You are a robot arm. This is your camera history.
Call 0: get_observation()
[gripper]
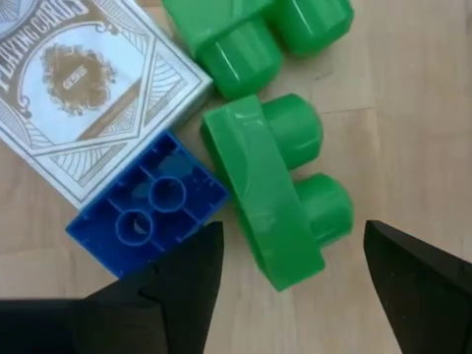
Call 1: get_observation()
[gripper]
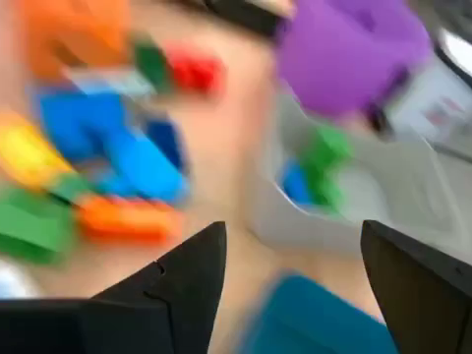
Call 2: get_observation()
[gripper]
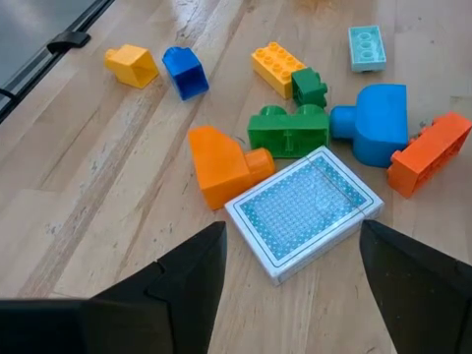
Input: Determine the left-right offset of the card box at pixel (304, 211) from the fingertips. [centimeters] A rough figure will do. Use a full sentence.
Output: Compared with the fingertips, the card box at pixel (304, 211) sits off to the side by 2 cm right.
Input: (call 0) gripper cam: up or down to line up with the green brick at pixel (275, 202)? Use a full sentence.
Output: Aiming the end effector at the green brick at pixel (275, 202) requires, in the camera image, a move up.
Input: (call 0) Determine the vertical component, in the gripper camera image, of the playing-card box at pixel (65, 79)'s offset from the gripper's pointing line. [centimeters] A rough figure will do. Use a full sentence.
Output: In the gripper's frame, the playing-card box at pixel (65, 79) sits relative to its pointing line, up or down, at 5 cm up.
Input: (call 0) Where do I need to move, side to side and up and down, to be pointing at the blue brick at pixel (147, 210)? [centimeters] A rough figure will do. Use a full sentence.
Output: Along its own axes, the gripper should go toward the blue brick at pixel (147, 210) by 5 cm left and 1 cm up.
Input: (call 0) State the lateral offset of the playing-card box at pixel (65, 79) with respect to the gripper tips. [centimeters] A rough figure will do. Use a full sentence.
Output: Taken left-right from the claw, the playing-card box at pixel (65, 79) is located 8 cm left.
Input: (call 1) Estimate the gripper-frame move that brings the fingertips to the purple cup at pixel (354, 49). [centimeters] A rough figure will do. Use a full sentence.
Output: Along the gripper's own axes, the purple cup at pixel (354, 49) is offset from the fingertips by 9 cm right, 7 cm up and 27 cm forward.
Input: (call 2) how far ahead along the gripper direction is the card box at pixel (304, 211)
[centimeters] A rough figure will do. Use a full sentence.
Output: Measured along the approach axis, the fingertips are short of the card box at pixel (304, 211) by 10 cm.
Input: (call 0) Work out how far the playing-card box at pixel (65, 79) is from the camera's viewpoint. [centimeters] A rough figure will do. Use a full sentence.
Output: The estimated depth of the playing-card box at pixel (65, 79) from the camera is 10 cm.
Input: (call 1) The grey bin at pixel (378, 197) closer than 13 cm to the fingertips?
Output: no
